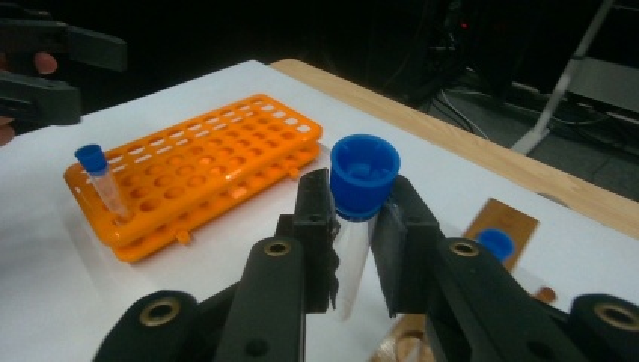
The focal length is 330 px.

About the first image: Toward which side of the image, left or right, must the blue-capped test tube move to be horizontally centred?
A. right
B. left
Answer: A
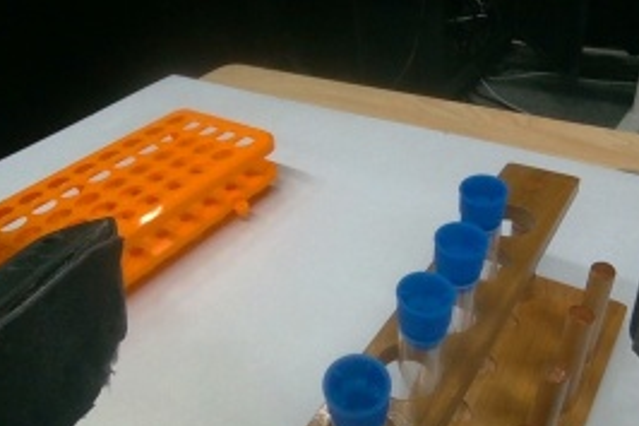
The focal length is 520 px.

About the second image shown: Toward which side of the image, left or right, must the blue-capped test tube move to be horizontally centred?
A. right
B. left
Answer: B
